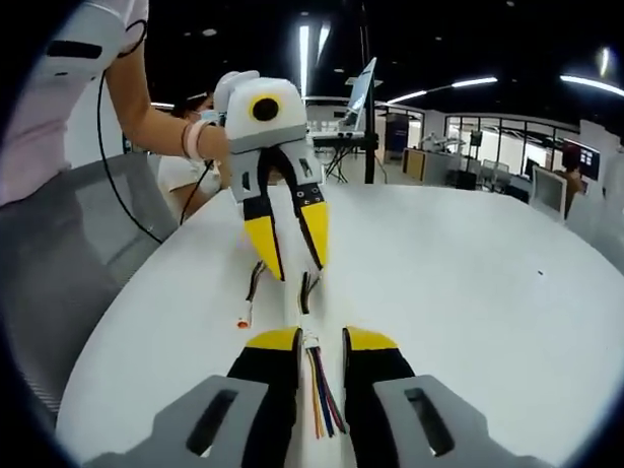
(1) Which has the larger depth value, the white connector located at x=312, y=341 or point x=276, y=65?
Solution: It's point x=276, y=65.
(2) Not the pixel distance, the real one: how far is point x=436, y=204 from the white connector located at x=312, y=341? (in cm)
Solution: Estimated: 47 centimeters.
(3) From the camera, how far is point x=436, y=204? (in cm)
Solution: Somewhere near 46 centimeters.
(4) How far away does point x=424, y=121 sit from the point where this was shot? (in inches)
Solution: Somewhere near 199 inches.
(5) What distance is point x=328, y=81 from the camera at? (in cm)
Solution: 447 centimeters.
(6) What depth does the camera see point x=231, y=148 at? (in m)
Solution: About 0.18 meters.
